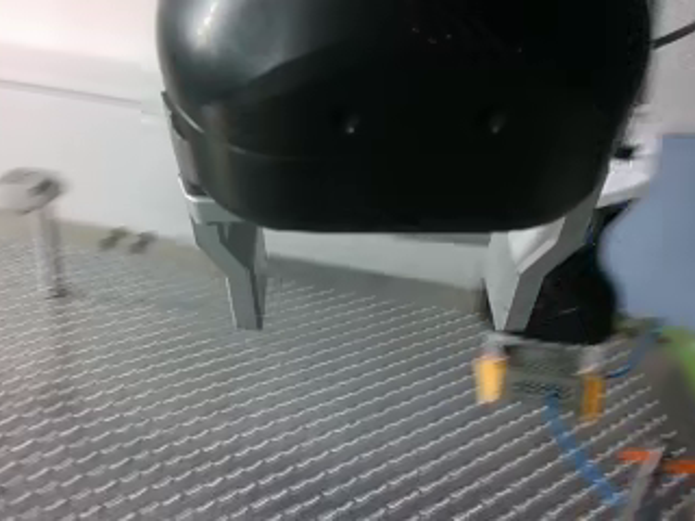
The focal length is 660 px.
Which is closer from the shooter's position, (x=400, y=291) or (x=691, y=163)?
(x=400, y=291)

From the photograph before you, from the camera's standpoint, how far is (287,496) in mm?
394

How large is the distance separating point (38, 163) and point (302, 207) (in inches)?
48.14

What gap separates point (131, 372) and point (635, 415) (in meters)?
0.39

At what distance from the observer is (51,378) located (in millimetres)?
461

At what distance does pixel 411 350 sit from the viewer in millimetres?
569

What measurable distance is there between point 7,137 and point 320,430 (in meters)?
0.97

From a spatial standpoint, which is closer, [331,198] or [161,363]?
[331,198]

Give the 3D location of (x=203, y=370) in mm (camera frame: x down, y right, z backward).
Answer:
(84, -110, -498)

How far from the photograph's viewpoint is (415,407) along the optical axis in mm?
495

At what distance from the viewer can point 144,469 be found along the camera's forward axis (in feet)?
1.30

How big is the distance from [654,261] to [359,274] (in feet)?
1.60

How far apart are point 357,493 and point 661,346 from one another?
384 millimetres

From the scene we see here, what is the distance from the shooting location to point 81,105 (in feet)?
3.67

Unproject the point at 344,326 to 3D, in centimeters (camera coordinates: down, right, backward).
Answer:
(5.9, -0.3, -58.8)

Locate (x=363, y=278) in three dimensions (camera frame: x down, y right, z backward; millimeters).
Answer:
(19, 17, -685)

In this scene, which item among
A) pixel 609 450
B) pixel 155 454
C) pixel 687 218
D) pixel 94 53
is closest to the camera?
pixel 155 454

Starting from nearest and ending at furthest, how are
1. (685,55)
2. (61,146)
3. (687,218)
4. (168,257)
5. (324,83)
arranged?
(324,83) → (168,257) → (687,218) → (685,55) → (61,146)

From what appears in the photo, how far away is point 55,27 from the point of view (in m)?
1.07

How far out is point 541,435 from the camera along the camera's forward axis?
0.49 meters

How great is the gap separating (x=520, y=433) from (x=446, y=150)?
44.0 cm

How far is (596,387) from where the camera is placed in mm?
370

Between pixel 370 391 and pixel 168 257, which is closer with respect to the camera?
pixel 370 391
